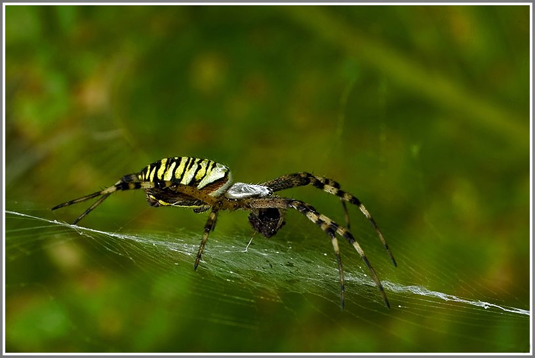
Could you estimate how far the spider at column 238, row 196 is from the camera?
8.1 cm.
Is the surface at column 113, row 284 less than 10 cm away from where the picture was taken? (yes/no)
Yes.
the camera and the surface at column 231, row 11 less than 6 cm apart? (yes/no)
No.
